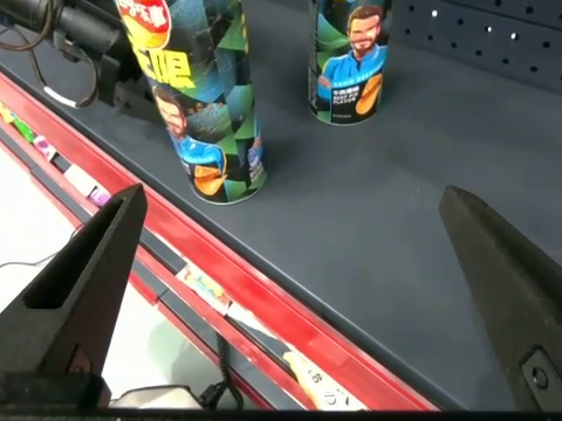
Which is closest to the camera between point <472, 77> and point <231, 201>?
point <231, 201>
What distance separates point <231, 201> from point <472, 77> (centimetres)? Digits only.
26.1
does point <471, 89> sit further than 20 cm away from the lens
Yep.
what is distance of point <351, 121> to the camera
Answer in centimetres. Digits only.
34.4
Which of the two, point <301, 70> or point <445, 179>, is further from the camera?
point <301, 70>
